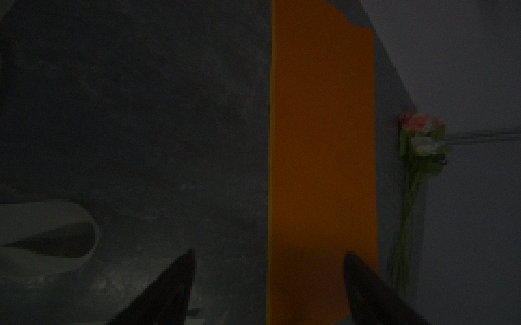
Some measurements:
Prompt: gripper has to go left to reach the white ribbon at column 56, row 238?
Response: yes

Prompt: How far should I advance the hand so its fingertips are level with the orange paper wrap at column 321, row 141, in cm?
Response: 24.1 centimeters

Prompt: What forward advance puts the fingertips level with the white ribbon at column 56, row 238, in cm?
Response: 4.0 centimeters

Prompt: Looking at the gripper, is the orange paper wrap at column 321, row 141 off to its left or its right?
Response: right

